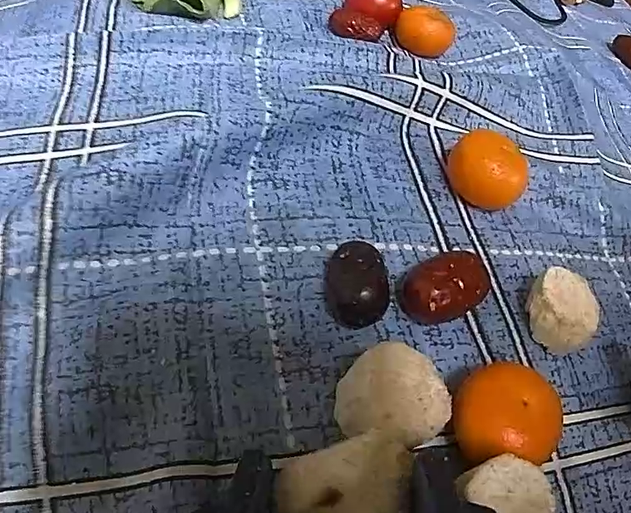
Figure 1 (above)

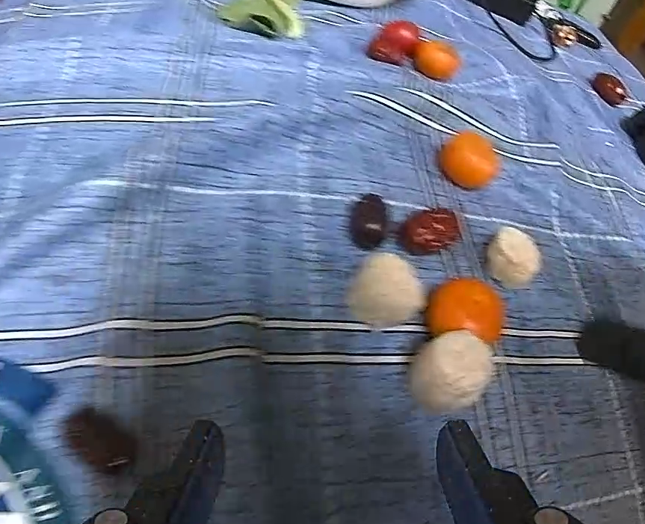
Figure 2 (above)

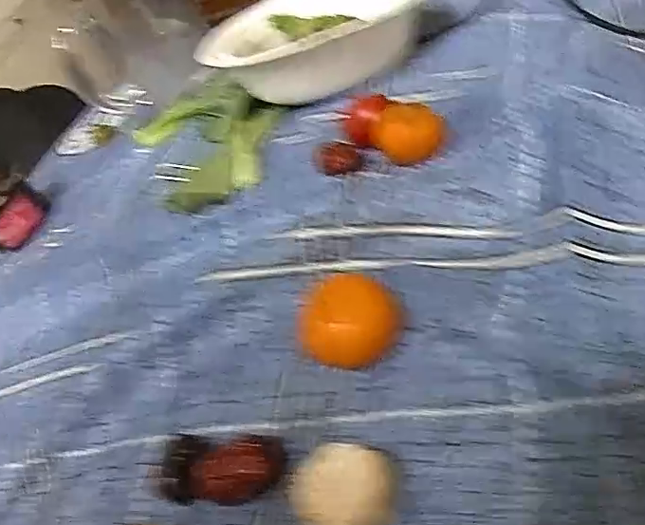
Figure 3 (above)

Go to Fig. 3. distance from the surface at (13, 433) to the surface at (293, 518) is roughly 22.6 centimeters
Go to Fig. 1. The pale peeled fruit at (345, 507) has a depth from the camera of 9.9 centimeters.
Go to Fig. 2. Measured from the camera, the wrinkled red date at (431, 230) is 20.9 centimeters away.
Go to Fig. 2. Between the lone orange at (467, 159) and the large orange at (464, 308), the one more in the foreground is the large orange.
